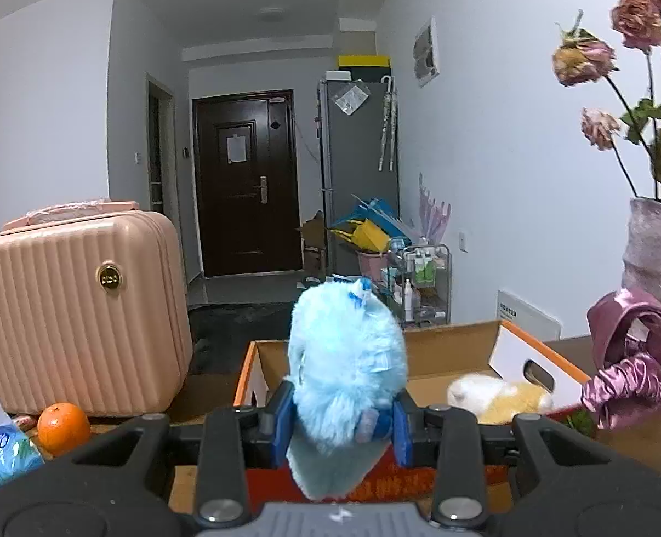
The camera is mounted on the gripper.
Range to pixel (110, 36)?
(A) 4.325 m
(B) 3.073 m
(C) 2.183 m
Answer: C
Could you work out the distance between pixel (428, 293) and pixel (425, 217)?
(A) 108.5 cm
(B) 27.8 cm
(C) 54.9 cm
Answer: C
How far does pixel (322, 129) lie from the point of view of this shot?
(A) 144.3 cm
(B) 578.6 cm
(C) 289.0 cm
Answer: C
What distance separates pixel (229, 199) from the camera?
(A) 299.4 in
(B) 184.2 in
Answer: B
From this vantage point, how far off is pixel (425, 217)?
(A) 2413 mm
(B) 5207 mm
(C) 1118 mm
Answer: A
